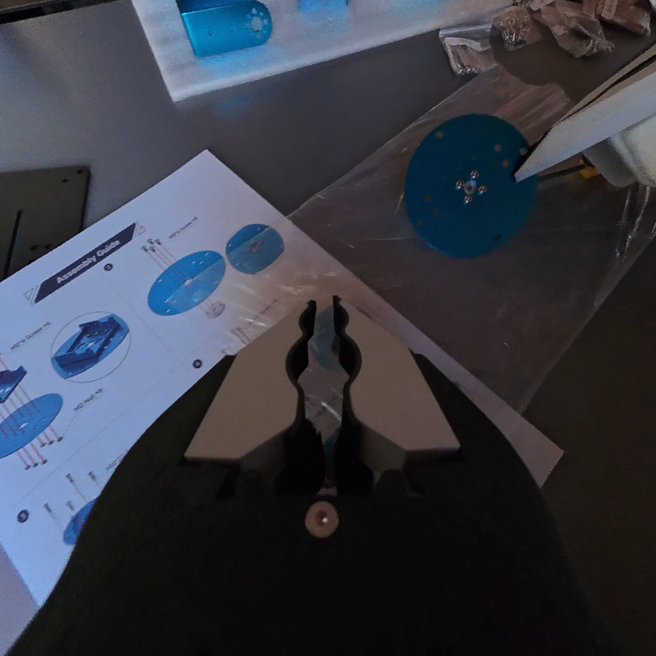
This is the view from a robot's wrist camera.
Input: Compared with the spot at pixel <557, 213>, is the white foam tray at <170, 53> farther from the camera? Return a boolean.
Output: true
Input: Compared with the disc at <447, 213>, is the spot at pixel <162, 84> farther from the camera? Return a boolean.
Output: true
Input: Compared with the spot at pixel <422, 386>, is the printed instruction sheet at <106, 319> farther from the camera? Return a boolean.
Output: true
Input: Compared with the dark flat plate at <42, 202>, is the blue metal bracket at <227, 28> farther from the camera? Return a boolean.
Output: true
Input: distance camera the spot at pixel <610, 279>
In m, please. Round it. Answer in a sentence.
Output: Along the camera's viewing axis, the spot at pixel <610, 279> is 0.17 m out.
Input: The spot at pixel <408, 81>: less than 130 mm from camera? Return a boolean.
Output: false
